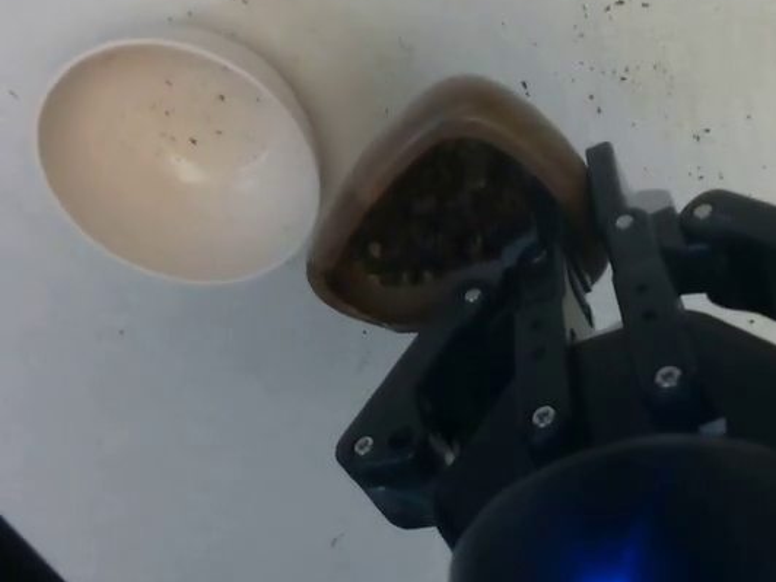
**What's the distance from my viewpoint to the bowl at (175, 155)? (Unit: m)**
0.434 meters

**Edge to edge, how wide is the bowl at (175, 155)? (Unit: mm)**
119 millimeters

